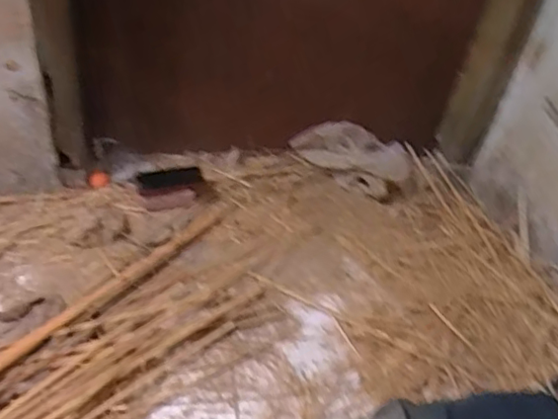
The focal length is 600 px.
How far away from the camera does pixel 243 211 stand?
1232 mm

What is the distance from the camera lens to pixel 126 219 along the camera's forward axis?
1.192 m

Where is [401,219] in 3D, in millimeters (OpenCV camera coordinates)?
(263, 22, 1287)

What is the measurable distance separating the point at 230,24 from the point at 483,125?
61.2cm

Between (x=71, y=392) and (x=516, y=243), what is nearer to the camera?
(x=71, y=392)

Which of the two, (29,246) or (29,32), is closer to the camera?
(29,32)

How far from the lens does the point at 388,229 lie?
1.271 metres

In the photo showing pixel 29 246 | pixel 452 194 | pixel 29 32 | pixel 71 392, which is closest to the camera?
pixel 71 392

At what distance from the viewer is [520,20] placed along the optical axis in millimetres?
1206

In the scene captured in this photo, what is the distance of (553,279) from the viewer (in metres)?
1.086

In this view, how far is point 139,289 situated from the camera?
1.045 meters

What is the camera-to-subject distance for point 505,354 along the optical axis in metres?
1.037

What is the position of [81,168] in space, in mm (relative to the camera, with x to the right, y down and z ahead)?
(-406, -84, 1230)

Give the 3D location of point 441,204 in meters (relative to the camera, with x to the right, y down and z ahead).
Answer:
(0.356, -0.012, 1.307)

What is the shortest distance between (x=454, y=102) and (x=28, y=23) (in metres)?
0.906

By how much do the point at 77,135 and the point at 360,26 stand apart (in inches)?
27.67

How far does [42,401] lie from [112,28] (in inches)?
29.40

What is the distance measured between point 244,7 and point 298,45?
0.153 metres

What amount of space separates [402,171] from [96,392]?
75.9 cm

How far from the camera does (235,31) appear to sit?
4.329 feet

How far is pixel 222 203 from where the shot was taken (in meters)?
1.241

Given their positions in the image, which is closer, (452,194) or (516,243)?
(516,243)

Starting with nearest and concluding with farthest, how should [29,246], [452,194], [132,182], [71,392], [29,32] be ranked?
[71,392], [29,32], [29,246], [132,182], [452,194]
